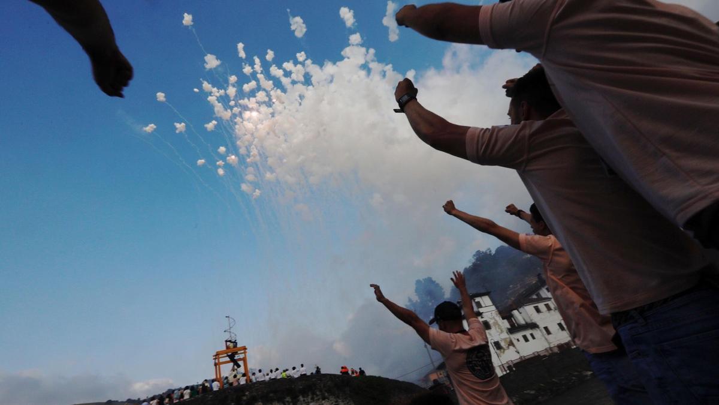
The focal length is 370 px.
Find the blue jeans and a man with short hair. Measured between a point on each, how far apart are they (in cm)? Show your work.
Blue jeans: at (619, 377), depth ≈ 174.9 cm
Man with short hair: at (601, 233), depth ≈ 105.3 cm
Difference in the image plane ≈ 90.6 cm
Depth difference = 174.9 - 105.3 = 69.6 cm
Distance = √(difference in the image plane² + depth difference²) = √(90.6² + 69.6²) = 114.2 cm
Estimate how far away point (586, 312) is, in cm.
187.5
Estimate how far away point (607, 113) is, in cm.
92.3
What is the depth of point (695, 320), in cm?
91.3
